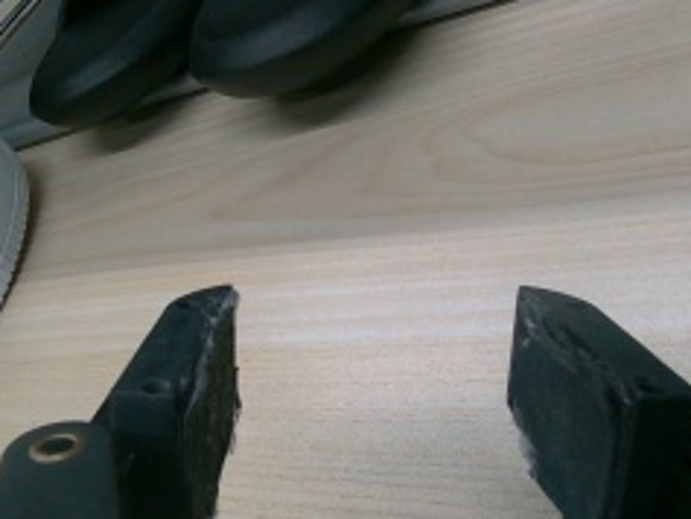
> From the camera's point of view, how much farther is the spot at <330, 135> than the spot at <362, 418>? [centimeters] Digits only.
7.5
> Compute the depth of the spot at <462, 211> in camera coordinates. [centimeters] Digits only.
16.7
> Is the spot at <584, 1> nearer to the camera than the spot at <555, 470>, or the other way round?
spot at <555, 470>
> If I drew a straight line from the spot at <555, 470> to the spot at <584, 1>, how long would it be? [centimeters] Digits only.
16.3
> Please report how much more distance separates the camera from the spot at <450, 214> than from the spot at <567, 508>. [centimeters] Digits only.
8.7
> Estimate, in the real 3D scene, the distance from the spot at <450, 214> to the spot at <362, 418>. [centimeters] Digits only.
6.0
